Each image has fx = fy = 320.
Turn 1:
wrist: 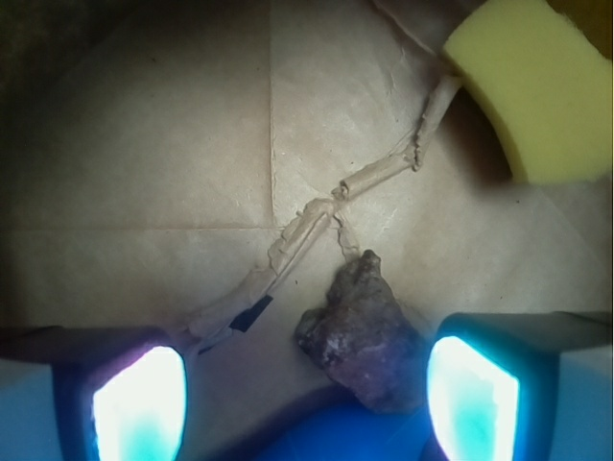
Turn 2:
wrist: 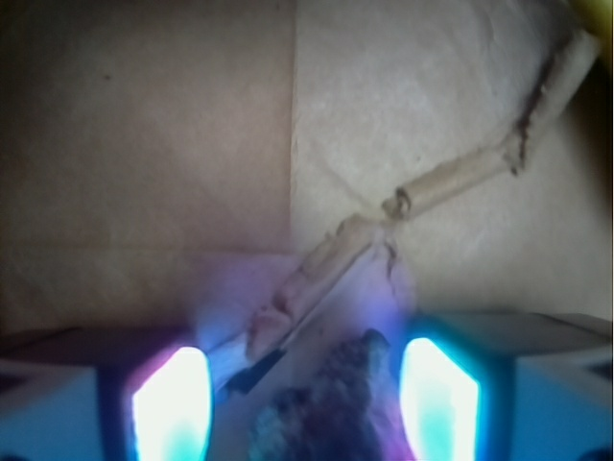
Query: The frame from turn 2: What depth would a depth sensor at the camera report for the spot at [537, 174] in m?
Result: 0.06 m.
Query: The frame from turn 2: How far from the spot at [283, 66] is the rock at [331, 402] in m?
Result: 0.07 m.
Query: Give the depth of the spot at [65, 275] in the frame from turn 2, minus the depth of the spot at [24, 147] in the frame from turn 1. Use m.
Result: -0.03 m.
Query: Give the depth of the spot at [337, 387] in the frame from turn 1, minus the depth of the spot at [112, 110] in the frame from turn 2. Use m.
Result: 0.04 m.
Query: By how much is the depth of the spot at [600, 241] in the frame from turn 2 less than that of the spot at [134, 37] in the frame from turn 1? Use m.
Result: 0.03 m.
